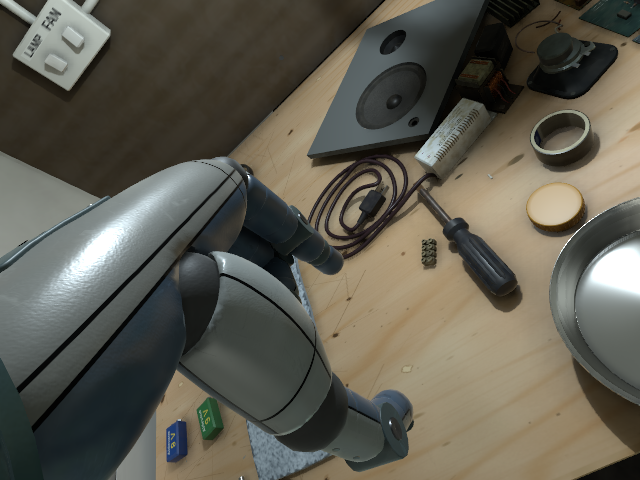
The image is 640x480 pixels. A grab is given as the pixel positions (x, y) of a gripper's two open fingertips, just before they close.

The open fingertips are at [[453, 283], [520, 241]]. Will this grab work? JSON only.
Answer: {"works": true}

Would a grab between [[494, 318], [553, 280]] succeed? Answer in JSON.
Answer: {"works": false, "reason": "slips"}

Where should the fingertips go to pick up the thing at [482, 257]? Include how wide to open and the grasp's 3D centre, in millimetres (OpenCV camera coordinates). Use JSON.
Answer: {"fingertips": [[460, 274], [503, 242]], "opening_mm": 49, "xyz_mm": [154, 18, 372]}

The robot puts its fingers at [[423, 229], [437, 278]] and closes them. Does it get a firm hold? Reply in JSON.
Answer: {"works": true}

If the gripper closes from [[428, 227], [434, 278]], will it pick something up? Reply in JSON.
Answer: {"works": true}

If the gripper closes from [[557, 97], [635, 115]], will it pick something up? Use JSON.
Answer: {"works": false, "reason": "misses"}

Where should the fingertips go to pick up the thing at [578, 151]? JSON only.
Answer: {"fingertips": [[522, 156], [606, 125]]}

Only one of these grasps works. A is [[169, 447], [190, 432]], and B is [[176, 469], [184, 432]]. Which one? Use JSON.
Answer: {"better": "A", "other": "finger_hits_object"}

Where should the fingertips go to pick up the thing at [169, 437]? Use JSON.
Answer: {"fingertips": [[178, 468], [180, 414]]}

